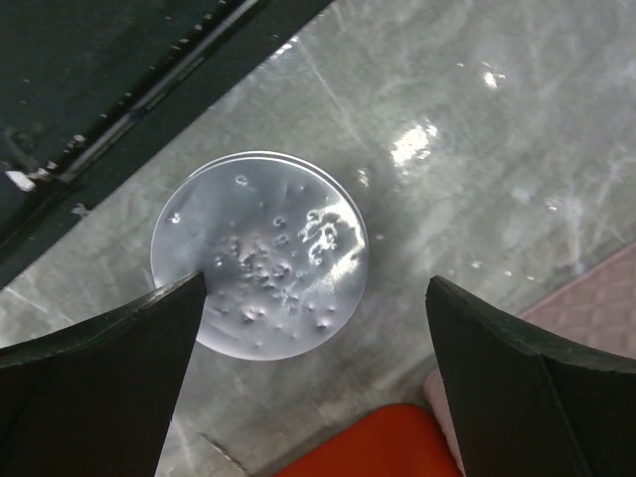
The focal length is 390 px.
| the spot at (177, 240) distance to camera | 14.7 cm |
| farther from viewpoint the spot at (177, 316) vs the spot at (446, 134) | The spot at (446, 134) |
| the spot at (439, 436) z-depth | 16.7 cm |
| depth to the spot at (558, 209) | 16.3 cm |
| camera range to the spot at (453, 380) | 11.7 cm |
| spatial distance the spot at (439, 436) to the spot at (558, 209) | 11.0 cm |
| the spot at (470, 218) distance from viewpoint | 16.3 cm |
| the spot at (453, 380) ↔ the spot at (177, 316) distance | 8.9 cm |
